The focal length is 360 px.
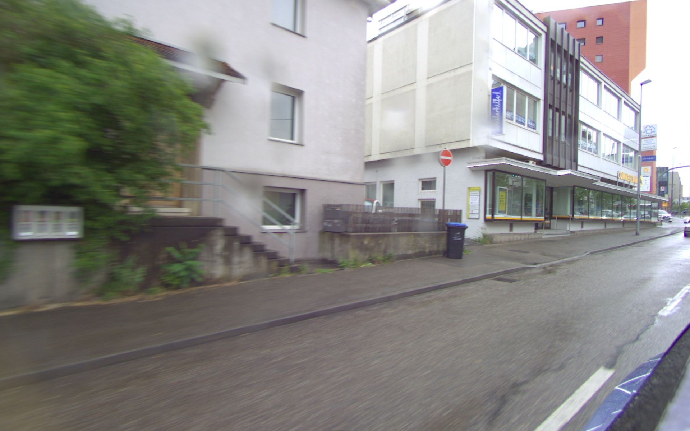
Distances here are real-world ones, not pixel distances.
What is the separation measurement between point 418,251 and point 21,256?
885 cm

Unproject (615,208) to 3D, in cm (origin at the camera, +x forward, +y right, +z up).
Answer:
(2648, 2043, 21)

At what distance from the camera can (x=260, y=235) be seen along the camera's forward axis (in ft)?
28.9

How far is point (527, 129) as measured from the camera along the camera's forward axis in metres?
17.7

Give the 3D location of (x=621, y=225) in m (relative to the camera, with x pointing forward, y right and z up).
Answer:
(28.77, 22.63, -1.11)

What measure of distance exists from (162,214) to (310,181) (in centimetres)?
425

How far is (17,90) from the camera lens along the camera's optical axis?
3755 millimetres

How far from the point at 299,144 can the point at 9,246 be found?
6202 millimetres

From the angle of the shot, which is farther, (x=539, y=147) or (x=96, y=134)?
(x=539, y=147)

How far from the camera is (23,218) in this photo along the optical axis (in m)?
4.90

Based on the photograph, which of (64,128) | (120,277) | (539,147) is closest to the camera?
(64,128)

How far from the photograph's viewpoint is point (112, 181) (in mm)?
4990

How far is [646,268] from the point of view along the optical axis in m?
9.82

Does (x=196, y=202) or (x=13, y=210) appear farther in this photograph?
(x=196, y=202)

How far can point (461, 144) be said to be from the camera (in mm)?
16397

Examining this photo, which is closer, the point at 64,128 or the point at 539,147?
the point at 64,128

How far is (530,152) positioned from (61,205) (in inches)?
741

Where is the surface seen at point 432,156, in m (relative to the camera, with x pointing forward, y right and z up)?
(18.24, 4.69, 2.70)

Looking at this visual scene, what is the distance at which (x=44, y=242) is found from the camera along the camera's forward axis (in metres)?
5.15

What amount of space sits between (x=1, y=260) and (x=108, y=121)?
224 centimetres

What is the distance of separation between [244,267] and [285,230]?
2267 mm

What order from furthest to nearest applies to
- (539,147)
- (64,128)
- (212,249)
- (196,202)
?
(539,147), (196,202), (212,249), (64,128)

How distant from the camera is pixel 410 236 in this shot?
10419 mm
